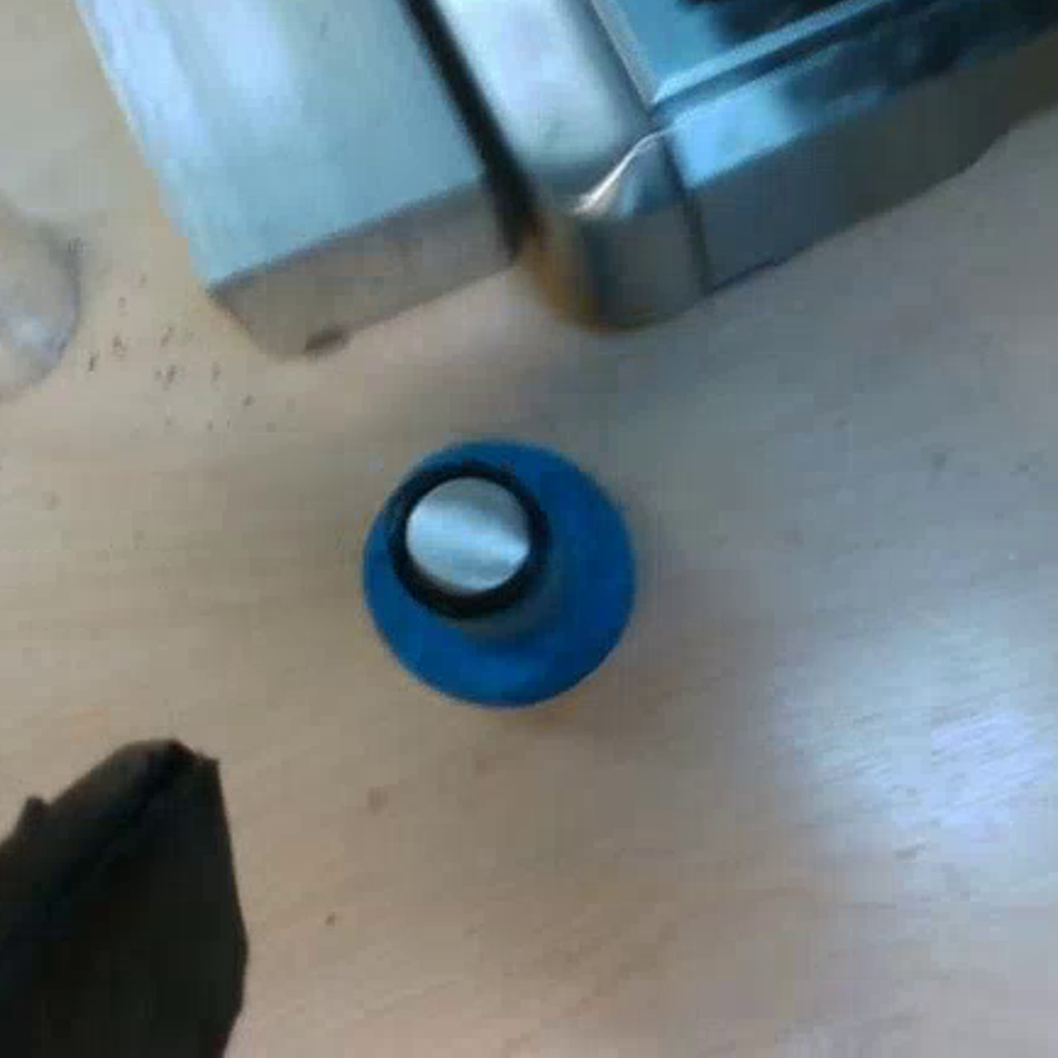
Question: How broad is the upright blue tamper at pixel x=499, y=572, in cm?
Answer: 5.1cm

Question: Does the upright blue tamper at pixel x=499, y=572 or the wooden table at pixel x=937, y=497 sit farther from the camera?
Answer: the wooden table

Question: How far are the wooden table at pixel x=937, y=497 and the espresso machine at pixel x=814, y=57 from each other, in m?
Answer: 0.090m

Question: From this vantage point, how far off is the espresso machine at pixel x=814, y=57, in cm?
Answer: 25.3cm

